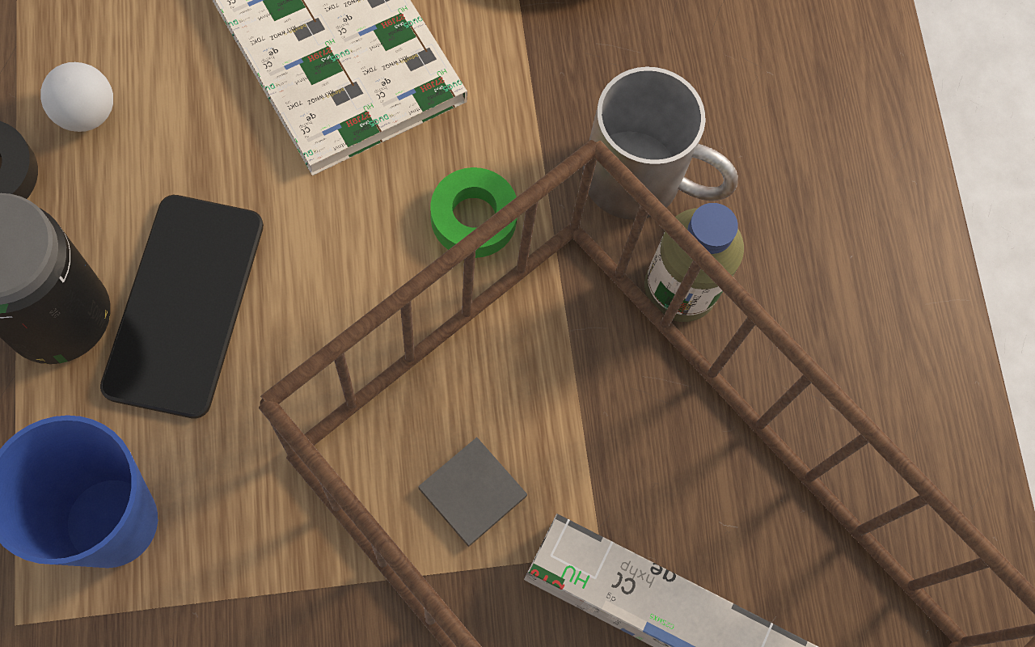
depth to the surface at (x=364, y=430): 83 cm
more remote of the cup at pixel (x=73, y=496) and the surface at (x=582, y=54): the surface at (x=582, y=54)
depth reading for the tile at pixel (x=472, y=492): 81 cm
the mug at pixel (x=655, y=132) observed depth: 90 cm
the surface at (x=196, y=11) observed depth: 92 cm
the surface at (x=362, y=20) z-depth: 91 cm
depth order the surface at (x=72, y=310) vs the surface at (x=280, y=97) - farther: the surface at (x=280, y=97)
